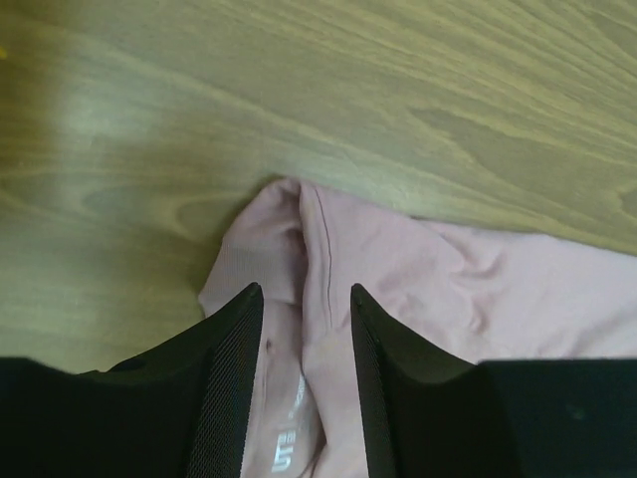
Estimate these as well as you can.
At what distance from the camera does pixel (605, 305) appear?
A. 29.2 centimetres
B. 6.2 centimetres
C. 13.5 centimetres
A

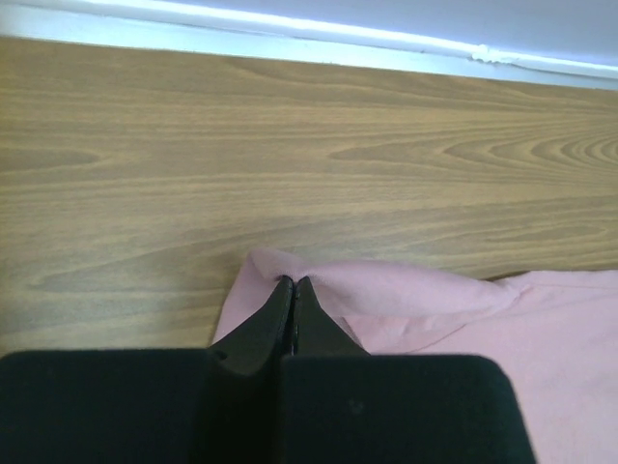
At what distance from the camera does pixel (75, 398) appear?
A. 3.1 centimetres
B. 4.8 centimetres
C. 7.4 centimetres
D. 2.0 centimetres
A

